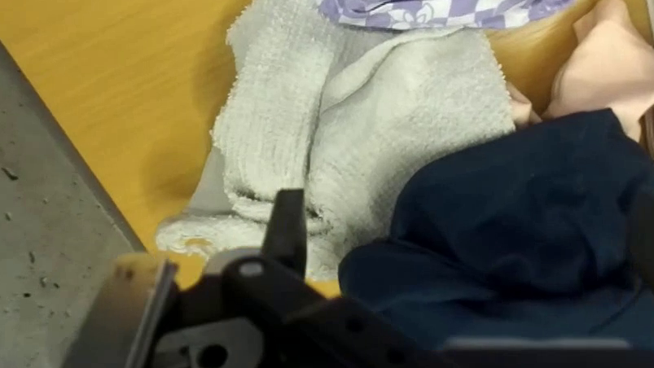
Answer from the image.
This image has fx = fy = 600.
> How do the point at (x=138, y=265) and the point at (x=368, y=58) compare, which is closer to the camera?
The point at (x=138, y=265), by the look of it.
> how far away is the point at (x=41, y=361) from the camera in this shot
341 mm, roughly.
> Which of the point at (x=514, y=232) and the point at (x=92, y=129) is the camera farther from?
The point at (x=92, y=129), it's more distant.
> Camera-to-point at (x=182, y=247) range?
385 mm, roughly.
